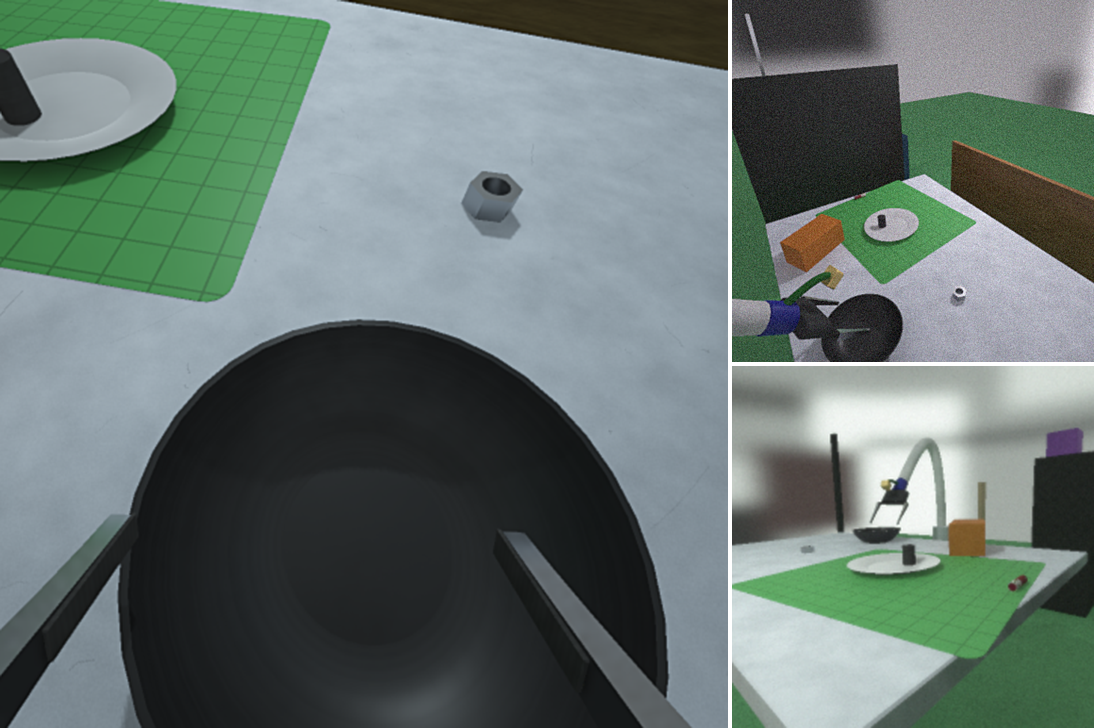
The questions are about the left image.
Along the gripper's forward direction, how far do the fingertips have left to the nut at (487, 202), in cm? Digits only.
19.6
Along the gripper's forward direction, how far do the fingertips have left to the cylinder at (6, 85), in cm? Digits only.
22.8
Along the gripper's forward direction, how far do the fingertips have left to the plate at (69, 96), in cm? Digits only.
28.2
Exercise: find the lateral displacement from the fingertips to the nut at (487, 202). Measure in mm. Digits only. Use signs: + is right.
116
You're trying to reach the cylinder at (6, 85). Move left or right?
left
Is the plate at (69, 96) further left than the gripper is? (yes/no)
Yes
